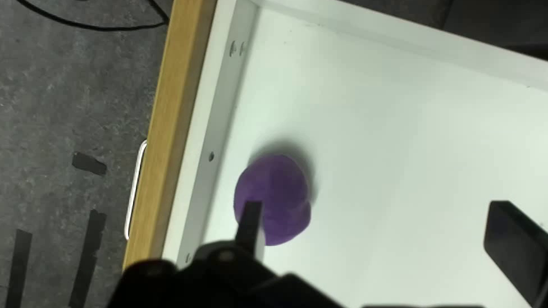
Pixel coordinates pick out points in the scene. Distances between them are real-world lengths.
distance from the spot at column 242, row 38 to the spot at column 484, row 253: 12.7 inches.
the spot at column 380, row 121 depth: 15.3 inches.
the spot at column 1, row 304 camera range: 55.1 inches.
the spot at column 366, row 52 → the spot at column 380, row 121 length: 2.7 inches.
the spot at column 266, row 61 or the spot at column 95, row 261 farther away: The spot at column 95, row 261.
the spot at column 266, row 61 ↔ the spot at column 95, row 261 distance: 45.9 inches.
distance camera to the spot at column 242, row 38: 13.0 inches.
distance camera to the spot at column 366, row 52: 14.3 inches.
